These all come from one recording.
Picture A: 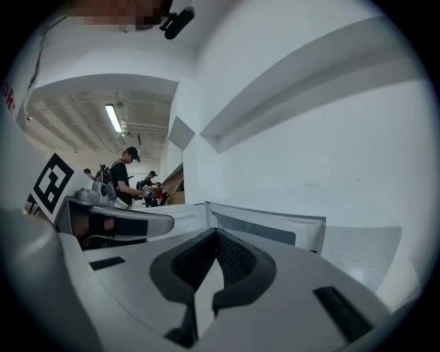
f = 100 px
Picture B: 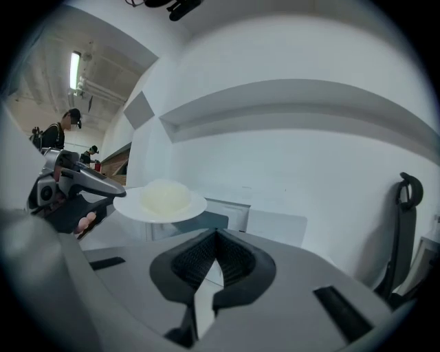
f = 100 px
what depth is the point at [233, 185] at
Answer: 0.508 m
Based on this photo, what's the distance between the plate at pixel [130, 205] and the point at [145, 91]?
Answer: 0.828 m
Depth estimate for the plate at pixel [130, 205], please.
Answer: 0.118 m
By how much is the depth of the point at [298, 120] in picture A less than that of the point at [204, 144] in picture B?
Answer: 0.273 m
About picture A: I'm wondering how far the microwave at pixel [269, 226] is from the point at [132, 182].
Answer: 6.212 m
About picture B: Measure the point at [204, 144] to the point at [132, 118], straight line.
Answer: 0.746 m
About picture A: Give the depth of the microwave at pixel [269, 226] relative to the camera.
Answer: 0.169 m
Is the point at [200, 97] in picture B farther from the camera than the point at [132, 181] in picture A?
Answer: no
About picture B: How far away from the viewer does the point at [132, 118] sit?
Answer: 0.690 m
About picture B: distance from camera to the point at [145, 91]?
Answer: 0.505 m
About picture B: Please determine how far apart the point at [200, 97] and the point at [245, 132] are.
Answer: 0.297 m
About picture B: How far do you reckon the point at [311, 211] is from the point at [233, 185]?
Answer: 0.380 m
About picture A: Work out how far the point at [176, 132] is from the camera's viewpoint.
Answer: 0.859 m
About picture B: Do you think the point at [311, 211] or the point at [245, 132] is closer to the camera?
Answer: the point at [311, 211]
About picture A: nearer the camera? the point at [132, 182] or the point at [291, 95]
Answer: the point at [291, 95]
